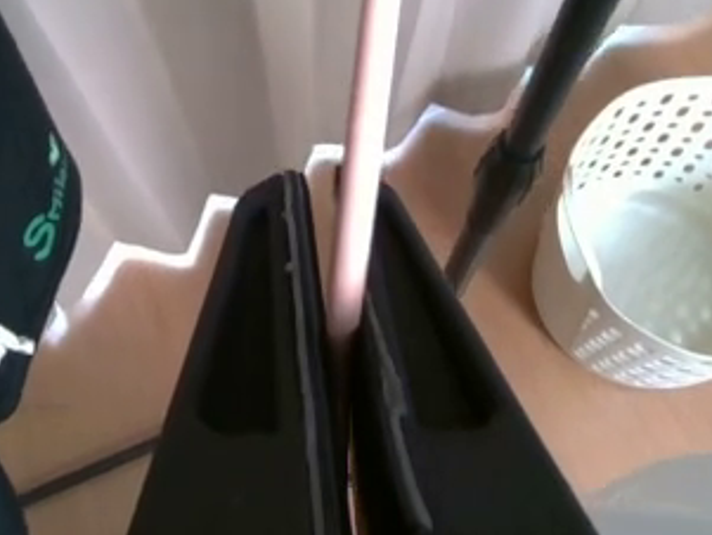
[request] How far is the spot at <476, 105> from me, looking through this camera?
[reply] 4.6 feet
[request] From where this photo was taken, how far away is the spot at <486, 53>?
[reply] 4.1 feet
[request] Quick sanity check: the spot at <583, 211> more than 11 feet out from the camera?
[reply] No
[request] Could you tell me how far apart the spot at <620, 192> and the spot at <597, 147> really are?
[reply] 0.6 feet
[request] what depth is the spot at <140, 57> at
[reply] 3.0 feet
[request] Say the depth of the spot at <620, 192>.
[reply] 4.4 feet
[request] Give me the depth of the spot at <119, 358>.
[reply] 4.1 feet
